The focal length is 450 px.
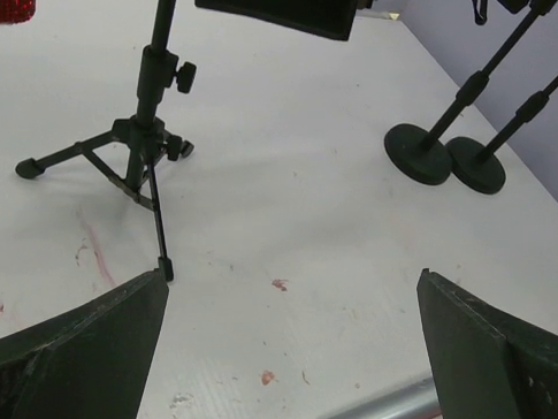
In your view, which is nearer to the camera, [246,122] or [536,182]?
[246,122]

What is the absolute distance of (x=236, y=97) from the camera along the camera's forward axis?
58.5 centimetres

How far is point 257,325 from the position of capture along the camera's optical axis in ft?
1.320

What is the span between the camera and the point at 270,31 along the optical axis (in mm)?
714

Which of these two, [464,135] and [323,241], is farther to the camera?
[464,135]

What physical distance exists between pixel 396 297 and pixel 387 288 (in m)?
0.014

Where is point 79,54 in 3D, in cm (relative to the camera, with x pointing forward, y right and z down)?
(52.9, -22.5, -17.5)

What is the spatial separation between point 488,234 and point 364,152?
209 mm

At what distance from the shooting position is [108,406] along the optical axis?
10.9 centimetres

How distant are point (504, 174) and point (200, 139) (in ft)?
1.588

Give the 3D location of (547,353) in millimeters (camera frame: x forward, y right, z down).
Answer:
(76, 48, 26)

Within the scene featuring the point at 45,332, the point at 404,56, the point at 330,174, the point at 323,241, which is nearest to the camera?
the point at 45,332

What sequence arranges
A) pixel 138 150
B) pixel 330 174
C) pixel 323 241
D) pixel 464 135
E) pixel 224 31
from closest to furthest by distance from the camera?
pixel 138 150
pixel 323 241
pixel 330 174
pixel 224 31
pixel 464 135

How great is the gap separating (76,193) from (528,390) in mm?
416

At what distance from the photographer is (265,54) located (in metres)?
0.670

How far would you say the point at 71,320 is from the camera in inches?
4.04

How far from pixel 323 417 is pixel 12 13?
35.0 centimetres

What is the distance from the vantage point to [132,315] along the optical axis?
12.4cm

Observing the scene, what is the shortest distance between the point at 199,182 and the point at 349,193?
185mm

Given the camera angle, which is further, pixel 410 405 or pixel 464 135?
pixel 464 135

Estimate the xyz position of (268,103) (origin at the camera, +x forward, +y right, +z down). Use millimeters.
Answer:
(603, -13, -140)

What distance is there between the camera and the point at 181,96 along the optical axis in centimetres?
54.9

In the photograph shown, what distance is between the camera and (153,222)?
429mm
